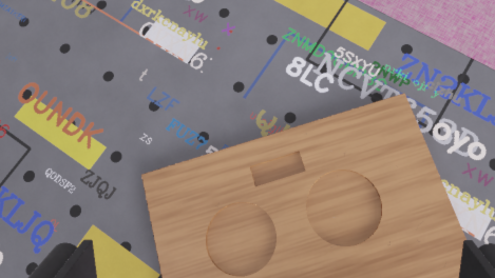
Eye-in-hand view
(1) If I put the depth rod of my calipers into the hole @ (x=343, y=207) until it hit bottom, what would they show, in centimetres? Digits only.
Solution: 0.4
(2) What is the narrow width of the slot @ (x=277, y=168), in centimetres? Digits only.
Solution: 1.5
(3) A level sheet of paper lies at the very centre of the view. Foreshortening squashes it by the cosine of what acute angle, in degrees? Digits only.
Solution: 16
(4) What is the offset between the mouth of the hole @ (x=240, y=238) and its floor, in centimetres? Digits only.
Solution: 0.5
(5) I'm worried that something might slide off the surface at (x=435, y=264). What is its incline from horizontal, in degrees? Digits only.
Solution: 0
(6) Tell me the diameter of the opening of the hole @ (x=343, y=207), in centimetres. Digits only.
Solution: 5.3
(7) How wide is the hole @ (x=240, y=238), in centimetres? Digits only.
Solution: 4.9
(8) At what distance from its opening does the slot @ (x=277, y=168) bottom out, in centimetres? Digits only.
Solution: 0.5
